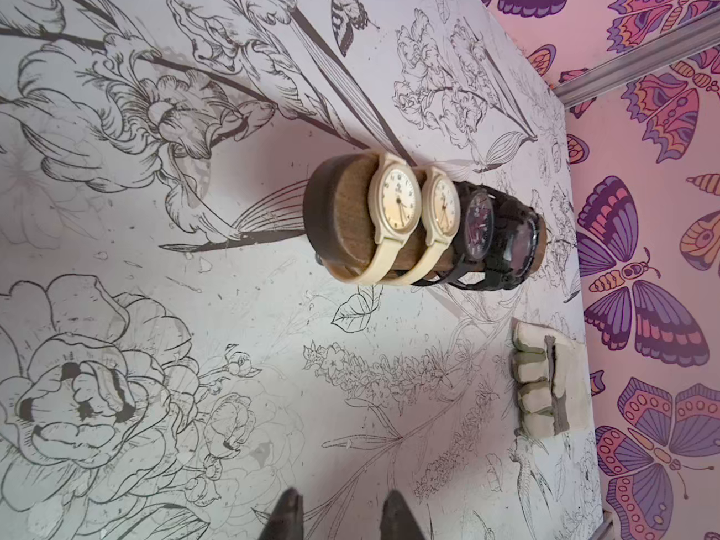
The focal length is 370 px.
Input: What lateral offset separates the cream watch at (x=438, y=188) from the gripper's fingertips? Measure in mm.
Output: About 49 millimeters right, I think.
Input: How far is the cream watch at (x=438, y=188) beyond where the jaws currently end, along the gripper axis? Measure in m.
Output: About 0.136 meters.
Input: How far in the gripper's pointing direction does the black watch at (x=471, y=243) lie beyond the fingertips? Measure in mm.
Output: 154 millimeters.
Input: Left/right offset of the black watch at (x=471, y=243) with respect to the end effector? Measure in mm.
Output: About 76 millimeters right, I think.
